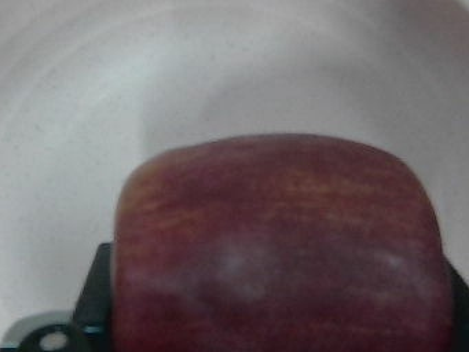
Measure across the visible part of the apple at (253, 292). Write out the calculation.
True size ≈ 6.2 cm
Opposite edges: (113, 292), (450, 292)
Size in pixels = 450 − 113 = 337 px
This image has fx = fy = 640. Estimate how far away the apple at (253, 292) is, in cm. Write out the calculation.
Distance from the camera = focal length × true size ÷ size in pixels = 640 × 6.2 ÷ 337 = 11.8 cm
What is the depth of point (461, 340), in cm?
11.4
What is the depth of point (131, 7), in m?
0.178
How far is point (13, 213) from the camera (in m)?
0.196
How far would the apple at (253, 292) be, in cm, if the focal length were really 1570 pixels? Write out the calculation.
Distance from the camera = focal length × true size ÷ size in pixels = 1570 × 6.2 ÷ 337 = 28.9 cm
